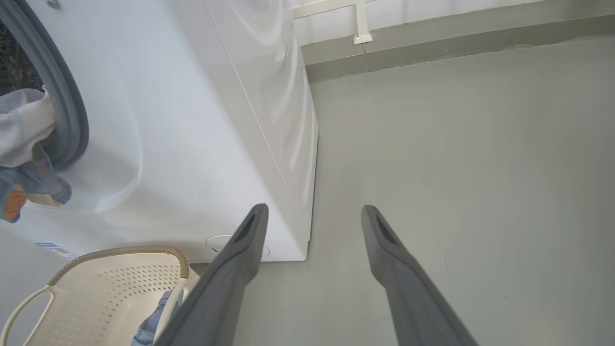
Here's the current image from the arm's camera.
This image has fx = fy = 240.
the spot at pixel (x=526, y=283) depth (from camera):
28.3 cm
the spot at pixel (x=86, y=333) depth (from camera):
34.8 cm
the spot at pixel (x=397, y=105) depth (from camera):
55.7 cm
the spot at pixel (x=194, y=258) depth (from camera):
42.1 cm
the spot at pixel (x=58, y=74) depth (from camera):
18.2 cm
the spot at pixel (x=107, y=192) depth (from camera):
29.3 cm
